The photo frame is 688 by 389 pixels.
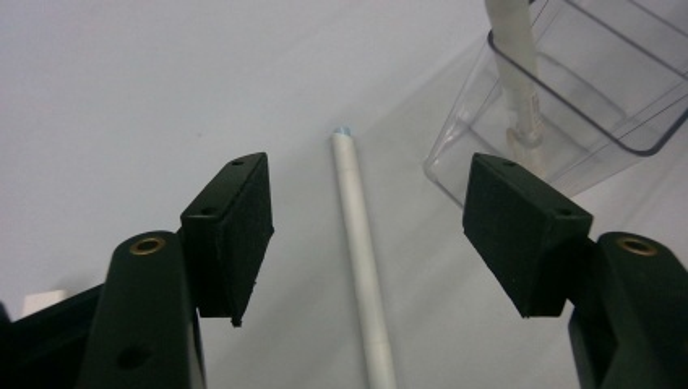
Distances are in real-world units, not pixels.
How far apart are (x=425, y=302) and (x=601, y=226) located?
11.1cm

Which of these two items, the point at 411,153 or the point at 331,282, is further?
the point at 411,153

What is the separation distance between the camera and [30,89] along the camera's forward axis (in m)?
0.23

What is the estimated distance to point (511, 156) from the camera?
0.14 m

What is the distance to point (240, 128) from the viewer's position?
22.0 centimetres

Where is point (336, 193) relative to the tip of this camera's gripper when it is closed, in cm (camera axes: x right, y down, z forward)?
(-1.4, -0.3, 9.3)

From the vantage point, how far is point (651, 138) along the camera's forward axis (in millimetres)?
109

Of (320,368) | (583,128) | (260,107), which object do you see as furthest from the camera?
(260,107)

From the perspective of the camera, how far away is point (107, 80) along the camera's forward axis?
0.23 meters

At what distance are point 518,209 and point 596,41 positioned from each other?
102 mm

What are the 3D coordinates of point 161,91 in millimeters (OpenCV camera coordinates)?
(-120, -68, 230)

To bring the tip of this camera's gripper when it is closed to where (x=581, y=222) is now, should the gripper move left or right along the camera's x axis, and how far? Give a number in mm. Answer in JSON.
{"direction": "right", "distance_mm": 39}

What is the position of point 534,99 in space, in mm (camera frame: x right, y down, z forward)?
(62, -31, 113)

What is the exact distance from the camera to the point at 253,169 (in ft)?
0.32

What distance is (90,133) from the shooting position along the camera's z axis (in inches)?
8.61

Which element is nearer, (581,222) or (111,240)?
(581,222)

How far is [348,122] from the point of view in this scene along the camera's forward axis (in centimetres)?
22.2

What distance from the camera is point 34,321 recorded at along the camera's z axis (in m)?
0.06

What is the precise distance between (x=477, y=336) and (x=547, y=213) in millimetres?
127

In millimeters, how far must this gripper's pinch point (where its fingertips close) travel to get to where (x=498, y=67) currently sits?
60

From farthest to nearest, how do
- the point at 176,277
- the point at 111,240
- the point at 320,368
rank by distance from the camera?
1. the point at 111,240
2. the point at 320,368
3. the point at 176,277

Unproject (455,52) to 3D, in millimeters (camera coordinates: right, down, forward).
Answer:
(76, -98, 241)

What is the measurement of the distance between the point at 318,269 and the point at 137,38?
0.681 feet

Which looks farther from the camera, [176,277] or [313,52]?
[313,52]

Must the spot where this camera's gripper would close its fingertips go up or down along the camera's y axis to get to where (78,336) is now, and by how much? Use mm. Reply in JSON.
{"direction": "down", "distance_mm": 24}

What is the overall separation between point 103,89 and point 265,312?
0.18 m

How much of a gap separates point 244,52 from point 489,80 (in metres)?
0.18
